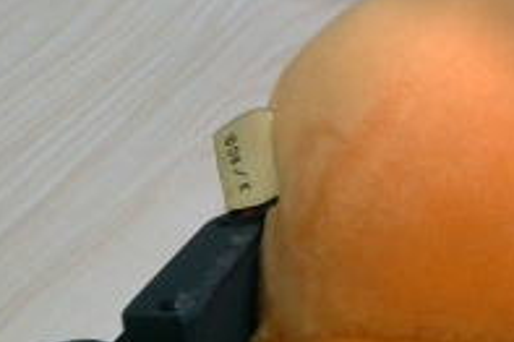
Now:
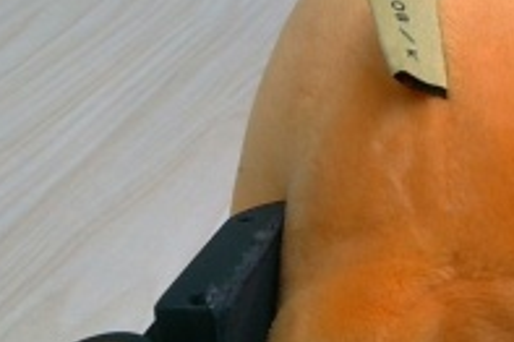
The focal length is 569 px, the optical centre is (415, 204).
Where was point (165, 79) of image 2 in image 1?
[133, 109]
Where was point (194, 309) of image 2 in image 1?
on the gripper
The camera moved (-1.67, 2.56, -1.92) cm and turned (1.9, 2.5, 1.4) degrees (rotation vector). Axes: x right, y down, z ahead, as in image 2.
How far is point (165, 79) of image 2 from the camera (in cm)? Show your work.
Same point in image 1: (133, 109)
Lens distortion: small
Corrected for the turn = (133, 109) rotated by (-1.9, -2.5, -1.4) degrees = (101, 134)
Shift in x = 101 - 165 = -64 px
Pixels from centre = 101 - 415 = -314 px
Depth = (focal length × move right - pixels from centre × move ahead) / shift = (569 × (-1.67) - (-314) × (-1.92)) / (-64) = (-950.23 - 602.88) / (-64) = -1553.11 / (-64) = 24.3 cm
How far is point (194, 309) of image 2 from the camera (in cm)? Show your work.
Same point in image 1: it moves with the camera, so can't triangulate
Depth ≈ 6.5 cm
